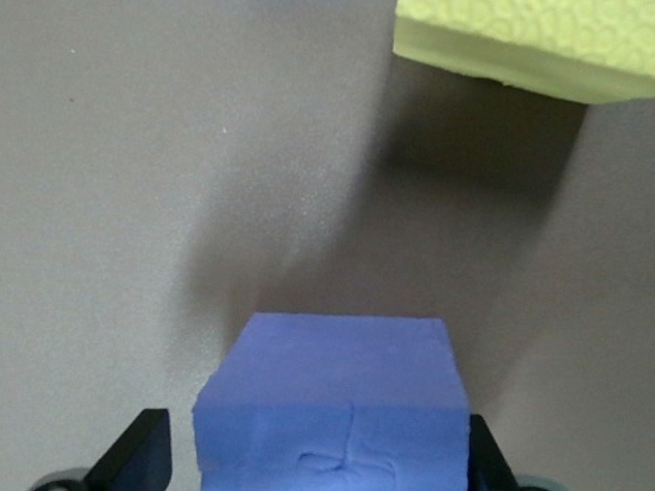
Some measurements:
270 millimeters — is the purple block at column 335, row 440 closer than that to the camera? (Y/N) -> Y
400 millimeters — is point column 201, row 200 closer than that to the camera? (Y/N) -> Y
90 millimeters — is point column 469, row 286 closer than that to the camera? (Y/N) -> N
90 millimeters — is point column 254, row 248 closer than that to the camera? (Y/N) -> N
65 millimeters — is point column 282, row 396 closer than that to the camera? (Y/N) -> N
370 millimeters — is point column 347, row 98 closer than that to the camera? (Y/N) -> Y
